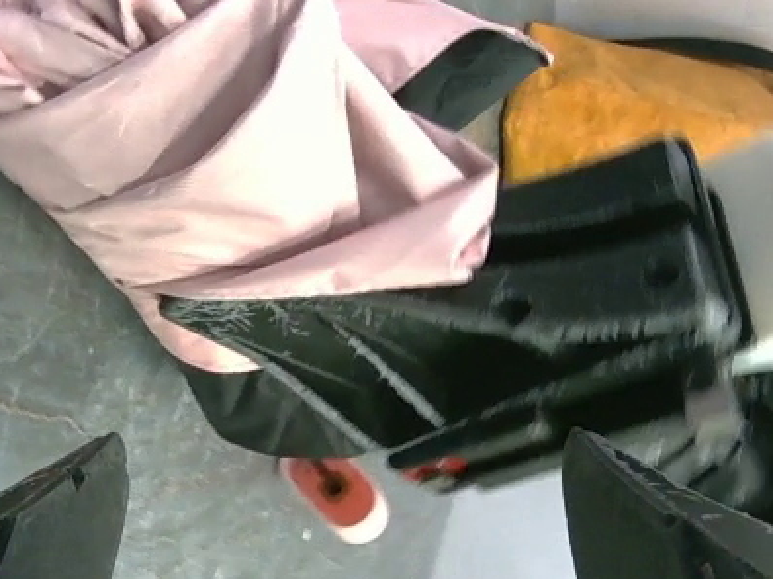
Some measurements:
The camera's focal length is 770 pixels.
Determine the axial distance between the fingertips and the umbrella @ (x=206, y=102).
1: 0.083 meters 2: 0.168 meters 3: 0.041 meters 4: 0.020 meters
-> 3
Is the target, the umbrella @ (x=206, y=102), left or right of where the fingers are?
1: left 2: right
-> 1
